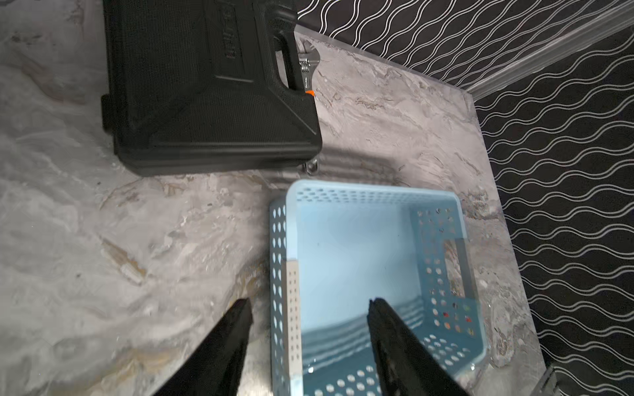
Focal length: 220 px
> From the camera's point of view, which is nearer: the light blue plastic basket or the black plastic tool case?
the black plastic tool case
